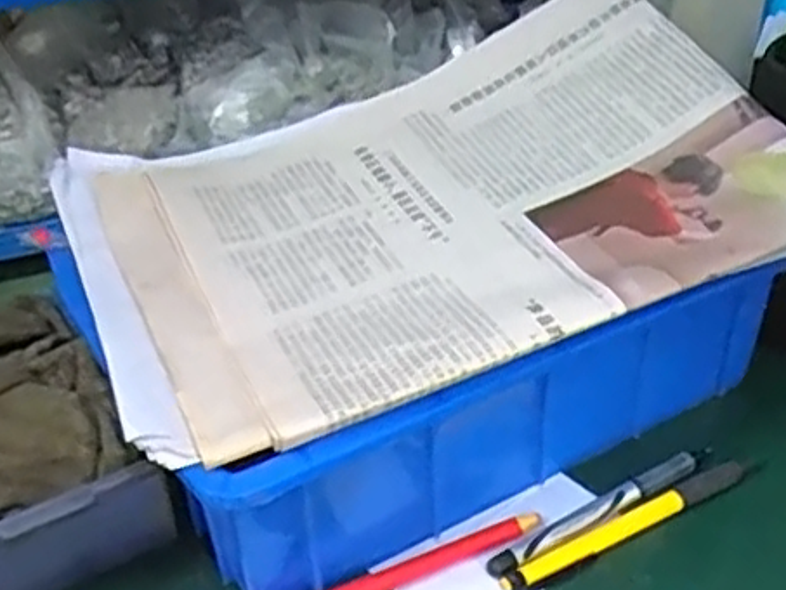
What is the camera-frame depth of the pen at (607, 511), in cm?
41.9
